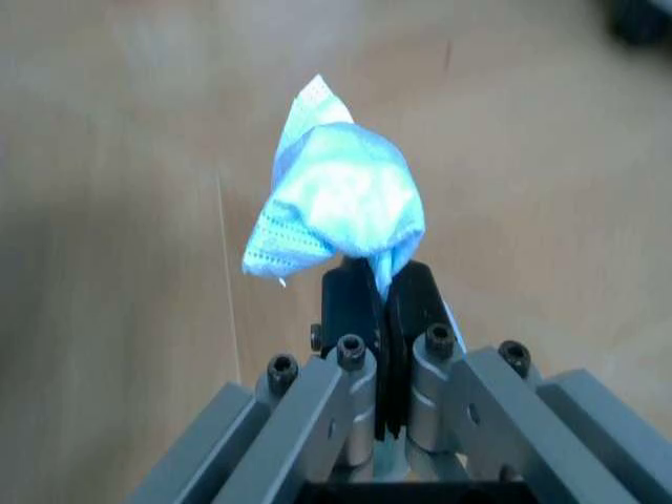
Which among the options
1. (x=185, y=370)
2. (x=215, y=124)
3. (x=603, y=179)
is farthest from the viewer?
(x=215, y=124)

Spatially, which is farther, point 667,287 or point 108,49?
point 108,49

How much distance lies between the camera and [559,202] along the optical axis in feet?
1.092

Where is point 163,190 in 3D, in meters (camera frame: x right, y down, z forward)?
(-0.192, -0.055, 0.381)

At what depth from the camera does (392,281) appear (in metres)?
0.118

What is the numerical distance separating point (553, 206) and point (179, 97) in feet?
1.521

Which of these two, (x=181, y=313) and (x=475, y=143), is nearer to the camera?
(x=181, y=313)

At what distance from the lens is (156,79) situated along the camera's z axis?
1.585 feet

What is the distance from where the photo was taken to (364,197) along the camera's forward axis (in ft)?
0.366

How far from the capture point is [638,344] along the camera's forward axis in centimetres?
26.5

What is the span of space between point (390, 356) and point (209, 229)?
292mm

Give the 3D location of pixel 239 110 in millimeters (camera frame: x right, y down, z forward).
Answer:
(-122, -141, 440)

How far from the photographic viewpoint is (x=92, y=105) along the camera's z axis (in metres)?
0.462

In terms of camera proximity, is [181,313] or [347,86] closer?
[181,313]

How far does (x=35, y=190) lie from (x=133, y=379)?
0.824 feet

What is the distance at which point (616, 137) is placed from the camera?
1.206ft

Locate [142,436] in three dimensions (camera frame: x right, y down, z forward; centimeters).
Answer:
(-14.8, 10.5, 26.1)

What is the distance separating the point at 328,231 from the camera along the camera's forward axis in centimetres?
11.3

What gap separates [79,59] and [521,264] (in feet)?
2.125

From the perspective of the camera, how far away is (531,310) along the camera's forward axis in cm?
28.4

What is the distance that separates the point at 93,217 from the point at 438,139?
0.390 metres

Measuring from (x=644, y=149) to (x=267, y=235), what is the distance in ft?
1.420

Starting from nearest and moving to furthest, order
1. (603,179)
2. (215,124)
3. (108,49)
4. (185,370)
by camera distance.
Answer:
(185,370) < (603,179) < (215,124) < (108,49)
